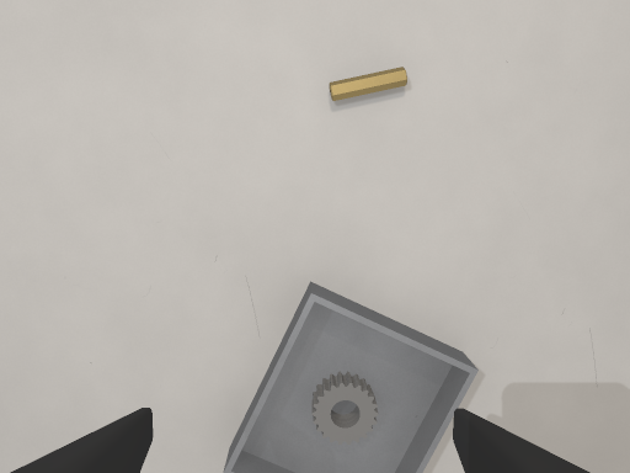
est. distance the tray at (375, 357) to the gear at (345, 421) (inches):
1.3
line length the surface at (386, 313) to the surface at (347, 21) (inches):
5.4
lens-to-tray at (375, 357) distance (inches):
9.5
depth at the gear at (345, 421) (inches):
9.3
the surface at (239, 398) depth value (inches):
9.7
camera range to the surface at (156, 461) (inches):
9.8
